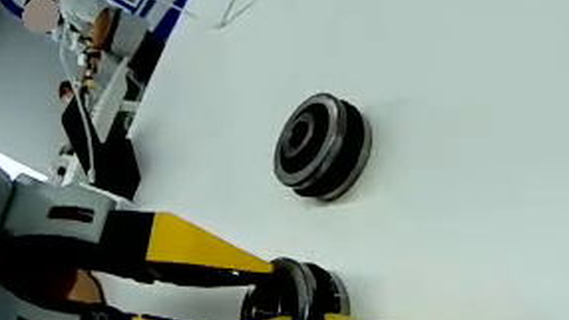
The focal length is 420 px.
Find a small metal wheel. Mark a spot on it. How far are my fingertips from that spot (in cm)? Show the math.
Where the fingertips would meet: at (320, 311), depth ≈ 12.5 cm
Small metal wheel: at (325, 140), depth ≈ 16.0 cm
Forward = object depth − fingertip depth = 16.0 − 12.5 = 3.5 cm
Right of the fingertips ≈ 0.2 cm
Down from the fingertips ≈ -5.4 cm
Straight-line distance = √(forward² + right² + down²) = √(3.5² + 0.2² + (-5.4)²) = 6.4 cm
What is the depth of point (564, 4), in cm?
11.5
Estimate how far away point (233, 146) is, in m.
0.279
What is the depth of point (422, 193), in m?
0.133
